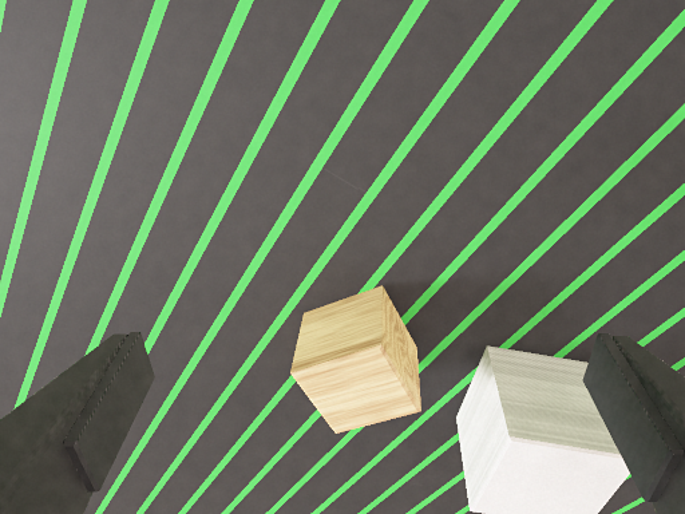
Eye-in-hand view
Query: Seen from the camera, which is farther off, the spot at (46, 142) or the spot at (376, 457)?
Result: spot at (376, 457)
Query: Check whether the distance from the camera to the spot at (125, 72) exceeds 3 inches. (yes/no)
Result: Yes
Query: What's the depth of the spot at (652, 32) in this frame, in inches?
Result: 4.7
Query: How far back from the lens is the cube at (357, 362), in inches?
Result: 5.7
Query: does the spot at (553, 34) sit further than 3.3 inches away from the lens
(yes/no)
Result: Yes
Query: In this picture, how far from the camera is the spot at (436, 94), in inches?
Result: 5.1
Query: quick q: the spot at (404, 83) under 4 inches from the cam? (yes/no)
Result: No
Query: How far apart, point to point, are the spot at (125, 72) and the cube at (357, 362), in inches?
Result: 4.1
